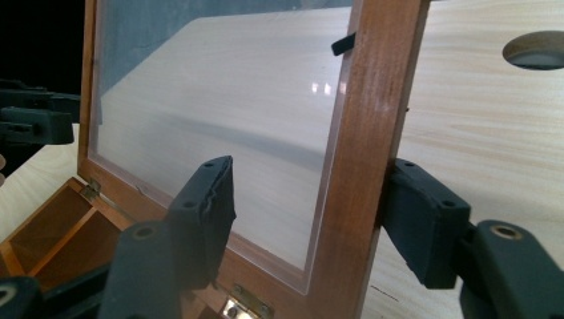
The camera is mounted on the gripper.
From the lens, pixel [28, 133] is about 19.9 cm away.
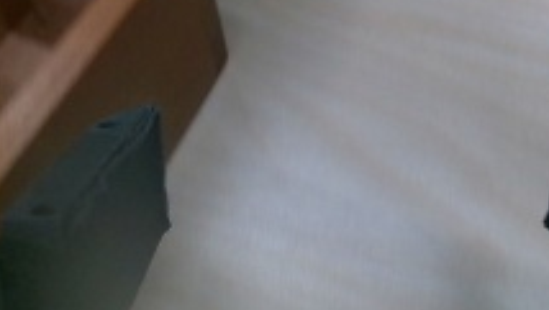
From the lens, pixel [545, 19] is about 16.1 cm away.
